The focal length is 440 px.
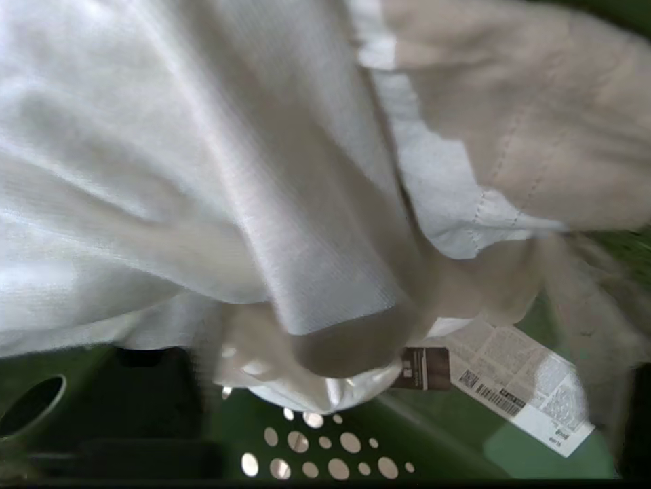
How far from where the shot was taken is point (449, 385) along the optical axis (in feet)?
1.16

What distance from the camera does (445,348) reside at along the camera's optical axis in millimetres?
350

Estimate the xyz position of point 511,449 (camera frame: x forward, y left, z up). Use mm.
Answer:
(348, -151, -167)

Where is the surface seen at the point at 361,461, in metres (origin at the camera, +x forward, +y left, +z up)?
(0.327, -0.027, -0.162)

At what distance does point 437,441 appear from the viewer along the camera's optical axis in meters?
0.36

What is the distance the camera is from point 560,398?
333mm

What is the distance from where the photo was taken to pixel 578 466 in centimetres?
33.3

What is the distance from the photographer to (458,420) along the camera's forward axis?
35.6 centimetres

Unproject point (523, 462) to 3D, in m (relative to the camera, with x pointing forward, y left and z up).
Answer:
(0.347, -0.160, -0.177)

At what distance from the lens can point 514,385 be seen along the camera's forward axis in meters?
0.34

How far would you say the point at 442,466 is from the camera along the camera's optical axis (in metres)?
0.35

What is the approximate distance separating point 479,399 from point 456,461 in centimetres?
5.5

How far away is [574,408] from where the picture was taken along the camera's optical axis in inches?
12.97
